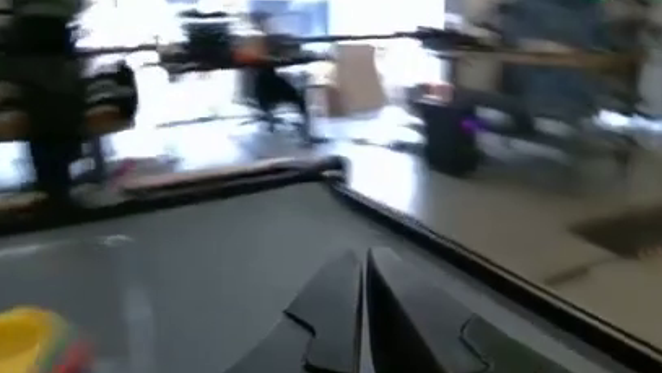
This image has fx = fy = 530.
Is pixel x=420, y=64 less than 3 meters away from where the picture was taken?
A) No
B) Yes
A
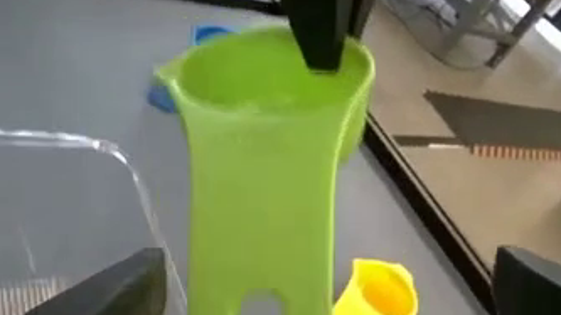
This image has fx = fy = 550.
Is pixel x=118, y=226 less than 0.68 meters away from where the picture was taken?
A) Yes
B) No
A
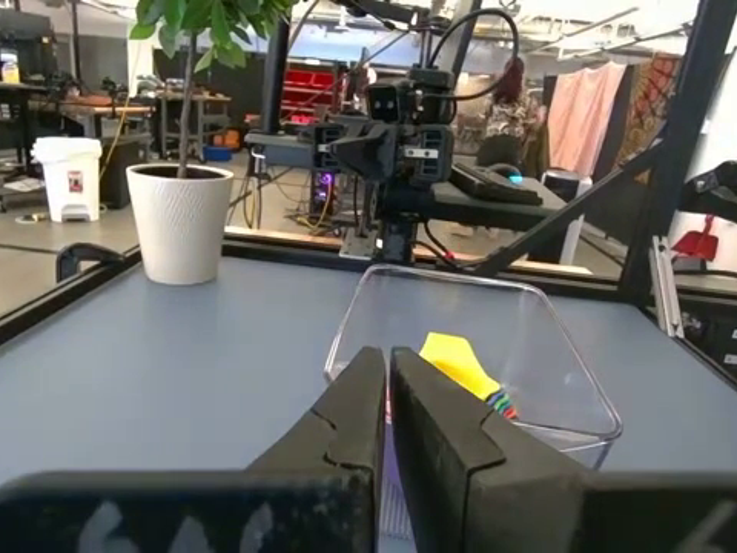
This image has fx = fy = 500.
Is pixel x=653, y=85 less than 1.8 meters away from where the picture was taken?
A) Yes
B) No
B
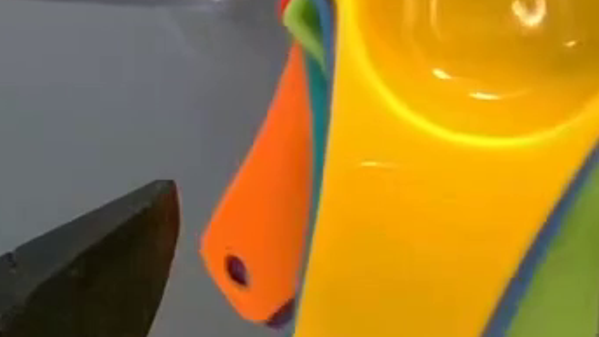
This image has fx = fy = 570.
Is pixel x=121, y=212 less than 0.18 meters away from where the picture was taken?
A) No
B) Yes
B
